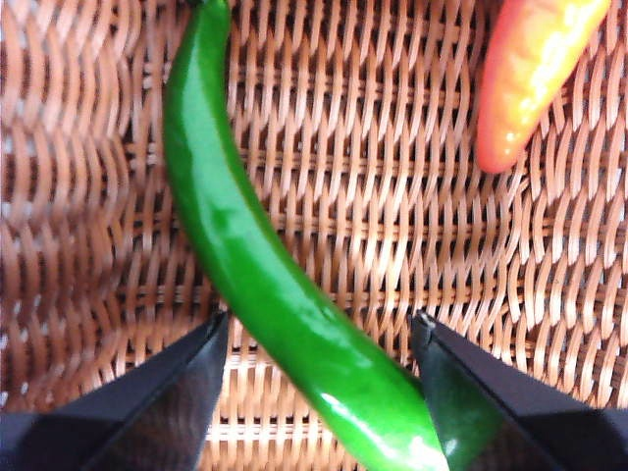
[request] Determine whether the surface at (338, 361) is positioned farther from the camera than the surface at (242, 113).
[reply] No
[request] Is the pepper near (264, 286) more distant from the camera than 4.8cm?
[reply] Yes
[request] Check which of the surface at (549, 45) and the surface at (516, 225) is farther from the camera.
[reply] The surface at (516, 225)
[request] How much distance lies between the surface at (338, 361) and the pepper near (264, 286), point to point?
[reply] 2.8cm
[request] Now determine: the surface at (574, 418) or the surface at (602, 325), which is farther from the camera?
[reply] The surface at (602, 325)
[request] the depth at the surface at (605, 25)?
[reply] 13.7cm
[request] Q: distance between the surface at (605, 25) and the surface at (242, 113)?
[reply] 11.5cm
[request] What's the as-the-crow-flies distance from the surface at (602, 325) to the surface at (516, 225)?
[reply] 4.1cm
